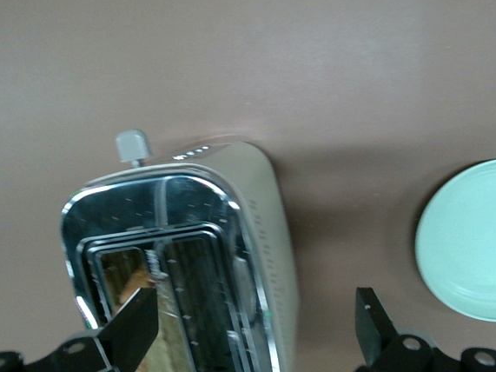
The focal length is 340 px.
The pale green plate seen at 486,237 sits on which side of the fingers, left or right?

right

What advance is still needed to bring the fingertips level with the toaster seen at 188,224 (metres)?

about 0.078 metres

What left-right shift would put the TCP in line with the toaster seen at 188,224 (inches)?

left by 2.2 inches

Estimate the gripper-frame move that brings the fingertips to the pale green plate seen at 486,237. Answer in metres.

right by 0.257 metres, down by 0.042 metres and forward by 0.231 metres

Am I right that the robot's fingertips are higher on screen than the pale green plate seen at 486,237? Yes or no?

no

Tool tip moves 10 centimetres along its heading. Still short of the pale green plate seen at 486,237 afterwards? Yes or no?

yes

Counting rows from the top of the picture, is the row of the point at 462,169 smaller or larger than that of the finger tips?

smaller

